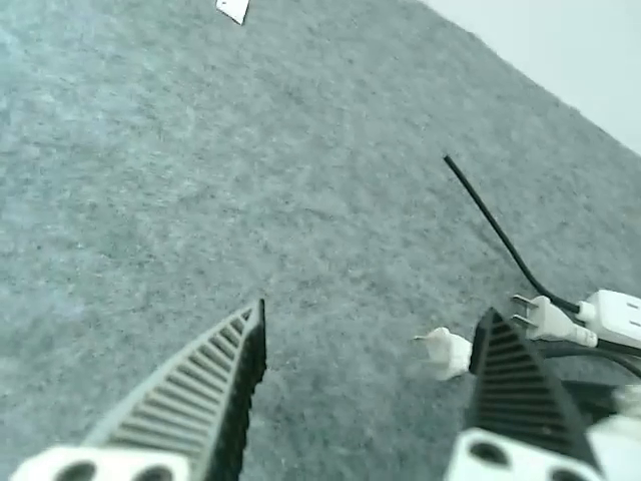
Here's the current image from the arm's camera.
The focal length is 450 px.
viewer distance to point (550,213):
26.7 cm
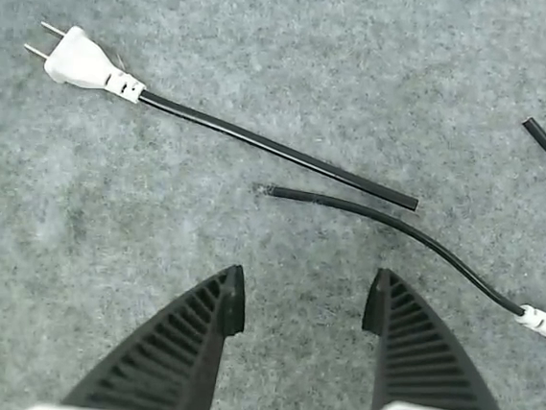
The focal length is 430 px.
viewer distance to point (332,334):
17.5 cm
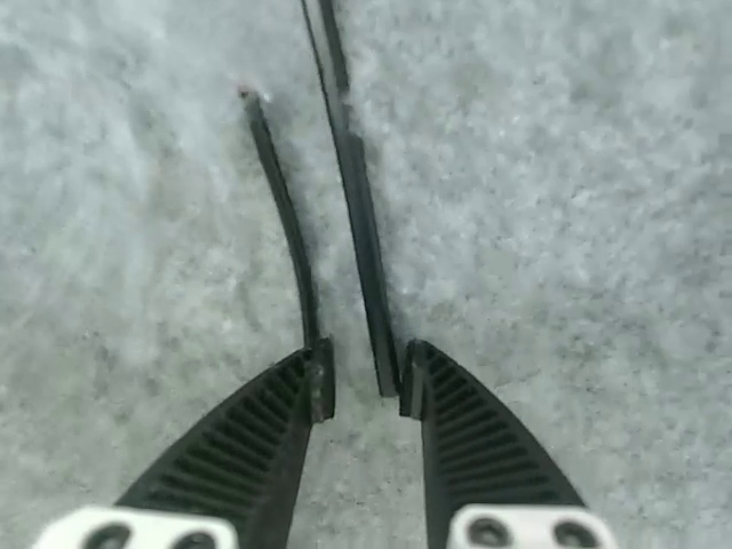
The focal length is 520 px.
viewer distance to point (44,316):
12.8 cm
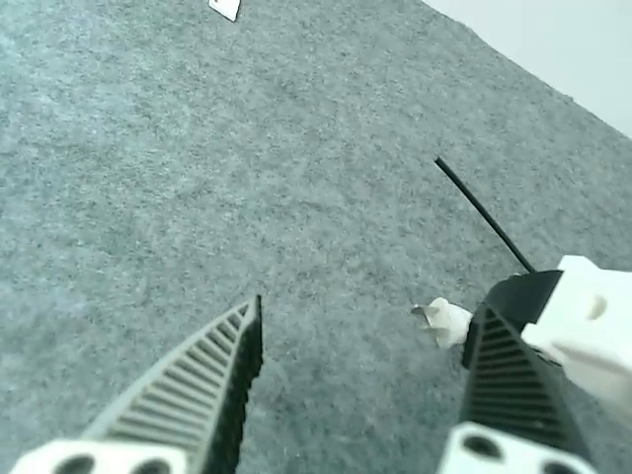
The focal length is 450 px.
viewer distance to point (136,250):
17.9 cm
